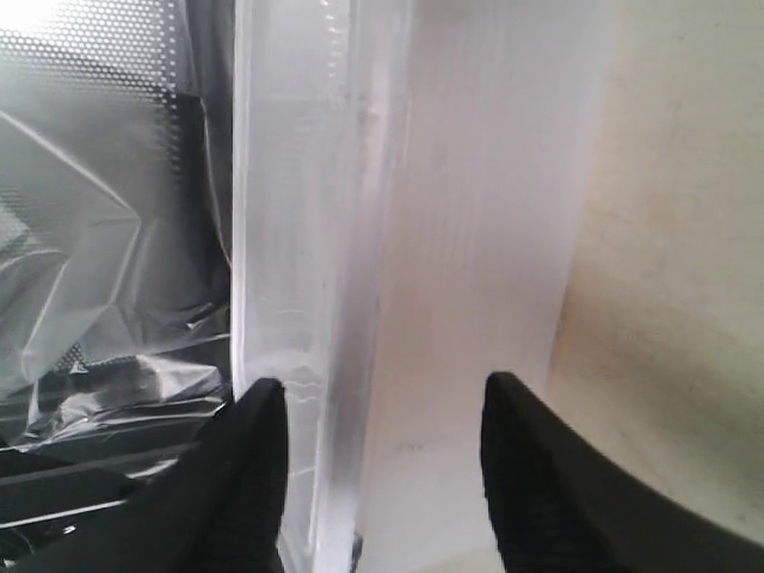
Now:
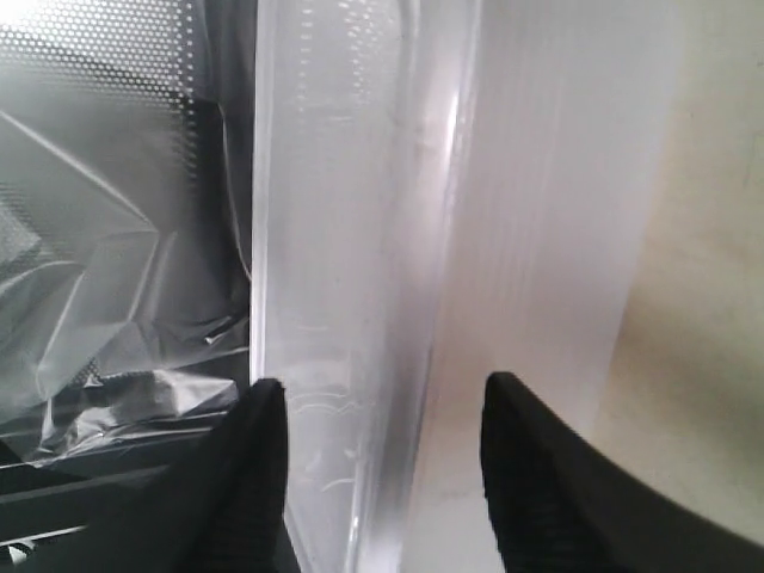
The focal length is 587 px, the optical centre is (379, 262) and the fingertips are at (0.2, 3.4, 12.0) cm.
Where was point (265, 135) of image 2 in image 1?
[242, 126]
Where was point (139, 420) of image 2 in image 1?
[123, 406]
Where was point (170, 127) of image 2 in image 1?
[154, 121]
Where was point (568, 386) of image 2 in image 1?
[515, 360]
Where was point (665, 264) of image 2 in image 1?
[602, 229]
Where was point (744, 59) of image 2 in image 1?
[672, 30]
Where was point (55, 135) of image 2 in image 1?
[46, 129]
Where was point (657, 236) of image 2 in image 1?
[595, 202]
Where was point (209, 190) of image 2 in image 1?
[191, 182]
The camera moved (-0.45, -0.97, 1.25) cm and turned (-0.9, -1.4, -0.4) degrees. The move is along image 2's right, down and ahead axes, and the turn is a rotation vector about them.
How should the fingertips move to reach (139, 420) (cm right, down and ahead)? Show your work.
Same point in image 1: (123, 406)
Lens distortion: small
Without the rotation = (123, 406) rotated by (0.9, 1.4, 0.4) degrees = (140, 393)
Shift in y = 393 - 420 = -27 px
Pixels from centre = 393 - 262 = 131 px
Depth = (focal length · move down - pixels from centre · move ahead) / shift = (587 · (-0.97) - 131 · 1.25) / (-27) = (-569.39 - 163.75) / (-27) = -733.14 / (-27) = 27.2 cm
Right of the camera = (x - centre x) · depth / focal length = (139 - 379) · 27.2 / 587 = -11.1 cm
Down from the camera = (y - centre y) · depth / focal length = (420 - 262) · 27.2 / 587 = 7.3 cm
From the fingertips = (right, down, depth) - fingertips = (-11.1, 7.3, 27.2) - (0.2, 3.4, 12.0) = (-11.3, 3.9, 15.2) cm
Between the fingers? no
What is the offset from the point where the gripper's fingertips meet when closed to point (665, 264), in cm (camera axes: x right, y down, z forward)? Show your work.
Same point in image 1: (602, 229)
Lens distortion: small
Without the rotation = (602, 229) rotated by (0.9, 1.4, 0.4) degrees = (619, 221)
Shift in x = 619 - 665 = -46 px
Pixels from centre = 619 - 379 = 240 px
Depth = (focal length · move right - pixels from centre · move ahead) / shift = (587 · (-0.45) - 240 · 1.25) / (-46) = (-264.15 - 300) / (-46) = -564.15 / (-46) = 12.3 cm
Right of the camera = (x - centre x) · depth / focal length = (665 - 379) · 12.3 / 587 = 6.0 cm
Down from the camera = (y - centre y) · depth / focal length = (264 - 262) · 12.3 / 587 = 0.0 cm
From the fingertips = (right, down, depth) - fingertips = (6.0, 0.0, 12.3) - (0.2, 3.4, 12.0) = (5.8, -3.4, 0.3) cm
Between the fingers? no
